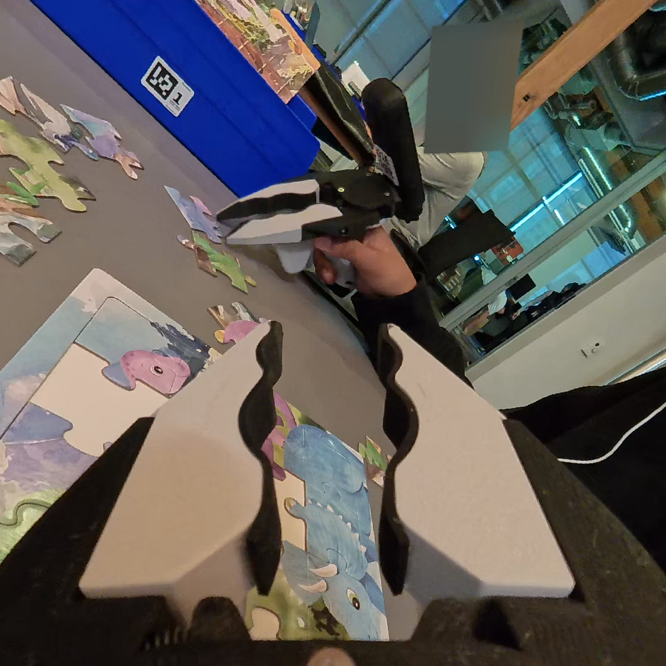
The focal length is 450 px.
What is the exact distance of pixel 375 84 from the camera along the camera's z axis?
0.380m

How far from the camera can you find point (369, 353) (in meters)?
0.507

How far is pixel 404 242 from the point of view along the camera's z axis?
190.3cm

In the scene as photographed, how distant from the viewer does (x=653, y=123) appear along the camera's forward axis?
149.37 inches

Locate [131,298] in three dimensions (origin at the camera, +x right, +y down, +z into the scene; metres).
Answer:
(-0.110, -0.017, 0.249)

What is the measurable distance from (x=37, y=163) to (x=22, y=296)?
11.2cm

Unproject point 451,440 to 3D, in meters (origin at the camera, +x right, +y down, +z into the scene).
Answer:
(0.024, 0.022, 0.087)

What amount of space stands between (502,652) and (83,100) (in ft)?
1.441

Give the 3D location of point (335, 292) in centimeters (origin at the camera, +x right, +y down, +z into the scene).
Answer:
(0.4, -4.4, 52.6)

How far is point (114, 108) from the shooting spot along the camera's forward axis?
40.0cm

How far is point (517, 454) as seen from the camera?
84 mm

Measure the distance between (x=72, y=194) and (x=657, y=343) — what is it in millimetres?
3637

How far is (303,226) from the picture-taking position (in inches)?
15.40

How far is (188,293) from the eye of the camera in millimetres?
297

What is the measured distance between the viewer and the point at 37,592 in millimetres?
60
